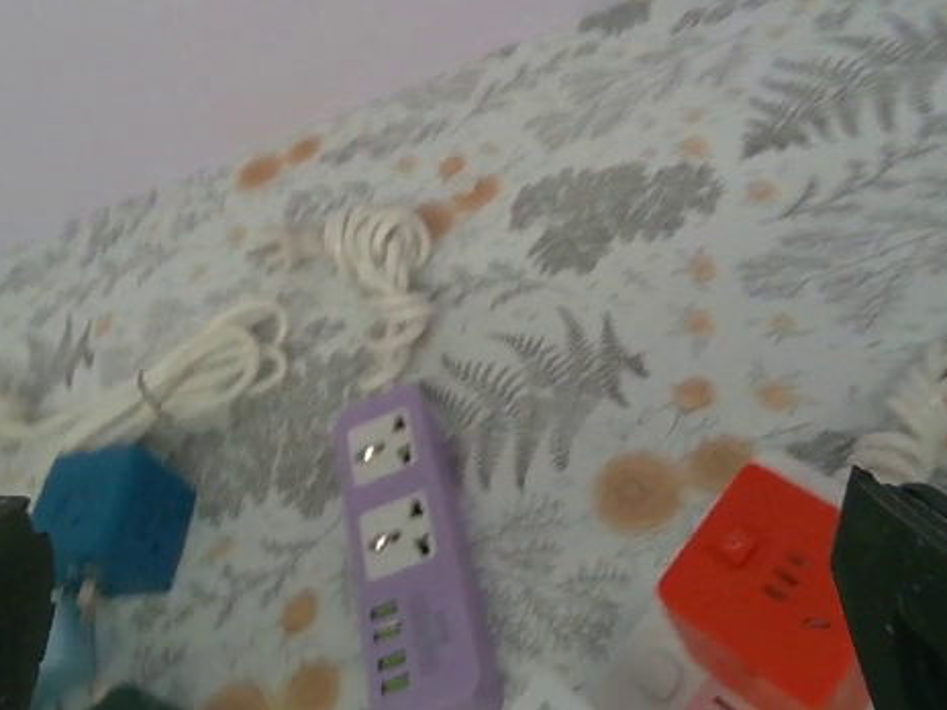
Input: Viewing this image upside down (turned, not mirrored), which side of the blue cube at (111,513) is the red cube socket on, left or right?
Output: left
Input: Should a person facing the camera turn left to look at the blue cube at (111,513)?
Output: no
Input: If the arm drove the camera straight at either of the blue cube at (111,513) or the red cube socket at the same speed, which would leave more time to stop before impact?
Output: the blue cube
